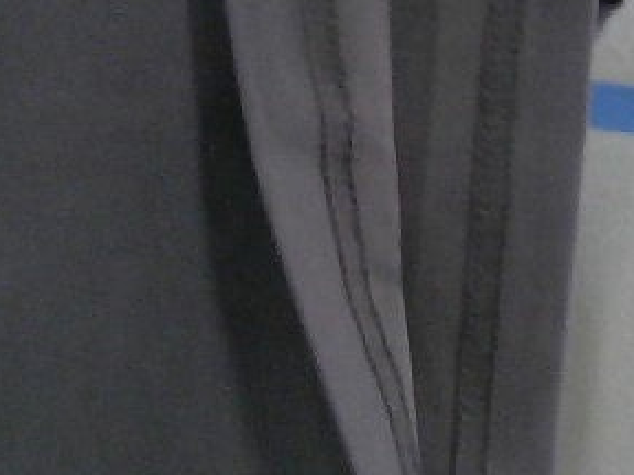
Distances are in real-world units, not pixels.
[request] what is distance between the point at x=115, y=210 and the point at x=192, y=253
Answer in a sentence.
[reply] The vector from the point at x=115, y=210 to the point at x=192, y=253 has a length of 1.6 cm.
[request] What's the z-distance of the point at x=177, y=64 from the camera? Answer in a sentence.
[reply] The picture puts the point at x=177, y=64 at a depth of 19.1 cm.
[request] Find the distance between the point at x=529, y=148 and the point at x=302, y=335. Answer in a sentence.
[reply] Taking depth into account, the point at x=529, y=148 and the point at x=302, y=335 are 5.6 cm apart.
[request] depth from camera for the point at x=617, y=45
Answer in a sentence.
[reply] In this image, the depth of the point at x=617, y=45 is roughly 20.4 cm.
